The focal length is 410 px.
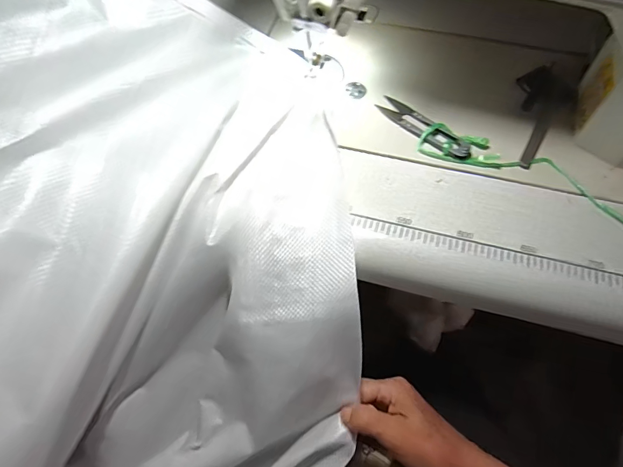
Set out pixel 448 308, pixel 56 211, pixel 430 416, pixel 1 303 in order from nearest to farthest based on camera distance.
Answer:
pixel 1 303
pixel 56 211
pixel 430 416
pixel 448 308

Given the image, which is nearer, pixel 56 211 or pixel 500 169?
pixel 56 211

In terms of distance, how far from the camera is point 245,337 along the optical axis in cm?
32.2

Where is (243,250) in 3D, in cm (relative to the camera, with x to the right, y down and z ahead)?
(-5.5, 1.4, 33.3)

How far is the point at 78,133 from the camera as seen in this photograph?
1.009ft

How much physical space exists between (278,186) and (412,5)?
0.271m

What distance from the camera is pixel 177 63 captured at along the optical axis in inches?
13.93

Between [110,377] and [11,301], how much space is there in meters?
0.115

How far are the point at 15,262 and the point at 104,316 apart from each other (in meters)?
0.064

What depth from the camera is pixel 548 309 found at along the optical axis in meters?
0.302

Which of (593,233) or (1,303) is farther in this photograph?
(593,233)

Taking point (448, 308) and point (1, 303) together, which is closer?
point (1, 303)

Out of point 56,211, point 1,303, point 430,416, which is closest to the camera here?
point 1,303

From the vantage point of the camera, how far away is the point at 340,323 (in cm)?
30.4

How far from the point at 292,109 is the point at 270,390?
0.246 meters

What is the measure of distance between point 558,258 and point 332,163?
0.198 m

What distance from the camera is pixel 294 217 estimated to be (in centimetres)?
33.7

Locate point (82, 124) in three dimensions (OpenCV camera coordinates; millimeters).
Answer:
(-169, -81, 310)

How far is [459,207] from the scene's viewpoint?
1.095 feet

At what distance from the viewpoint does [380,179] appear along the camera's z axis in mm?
348

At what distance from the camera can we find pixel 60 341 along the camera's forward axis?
27.8 centimetres

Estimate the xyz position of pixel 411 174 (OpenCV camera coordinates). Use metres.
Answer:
(0.088, -0.052, 0.351)

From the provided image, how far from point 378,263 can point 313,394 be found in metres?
0.124
